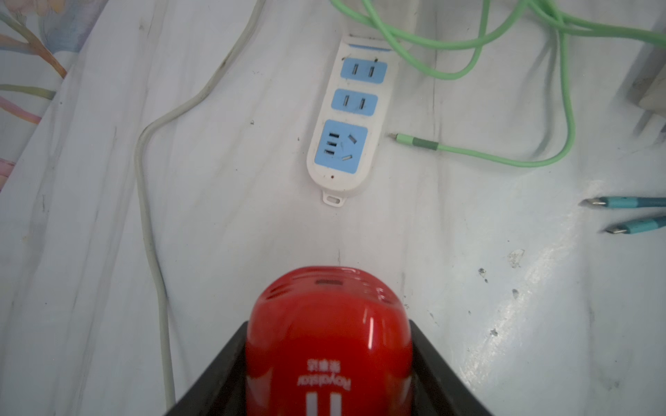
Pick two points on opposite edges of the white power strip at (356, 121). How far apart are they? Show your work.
Physical size ≈ 4.9 cm
Opposite edges: (319, 111), (382, 129)
Size in pixels = sqrt((382 - 319)^2 + (129 - 111)^2) = 66 px
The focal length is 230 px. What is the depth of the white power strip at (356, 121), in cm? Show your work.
Depth = focal length * physical size / size in pixels = 230 * 4.9 / 66 = 17.1 cm
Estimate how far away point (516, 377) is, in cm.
15.7
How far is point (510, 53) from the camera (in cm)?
17.9
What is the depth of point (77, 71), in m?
0.295
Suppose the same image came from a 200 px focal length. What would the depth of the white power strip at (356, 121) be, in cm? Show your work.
Depth = focal length * physical size / size in pixels = 200 * 4.9 / 66 = 14.8 cm
